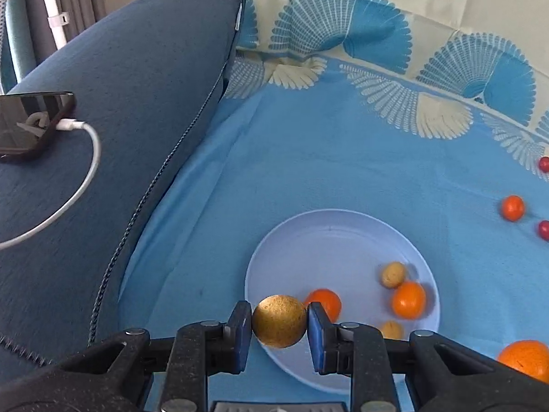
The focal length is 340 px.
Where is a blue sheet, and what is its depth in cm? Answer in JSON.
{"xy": [279, 153], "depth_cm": 44.2}
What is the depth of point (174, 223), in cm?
36.2
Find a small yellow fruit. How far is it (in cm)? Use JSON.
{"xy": [279, 316], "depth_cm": 13.3}
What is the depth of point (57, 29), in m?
0.508
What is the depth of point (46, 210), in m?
0.199
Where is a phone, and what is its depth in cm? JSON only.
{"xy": [10, 127], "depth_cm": 20.1}
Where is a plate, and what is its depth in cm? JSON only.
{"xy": [339, 250], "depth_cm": 35.8}
